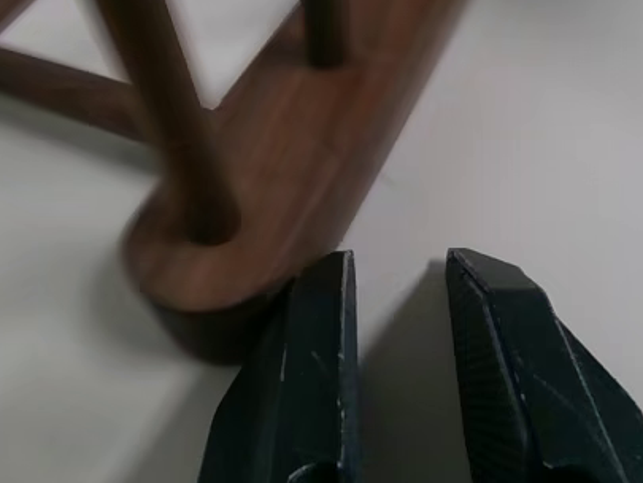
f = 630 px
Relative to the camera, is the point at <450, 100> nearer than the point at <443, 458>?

no

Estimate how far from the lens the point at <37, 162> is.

120 mm

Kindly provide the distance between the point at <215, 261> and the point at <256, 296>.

8 mm

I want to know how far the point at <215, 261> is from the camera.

87 mm

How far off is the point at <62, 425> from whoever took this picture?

94 mm

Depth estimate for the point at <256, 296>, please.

85 mm

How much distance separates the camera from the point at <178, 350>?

99 mm

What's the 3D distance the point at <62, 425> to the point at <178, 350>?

19 mm

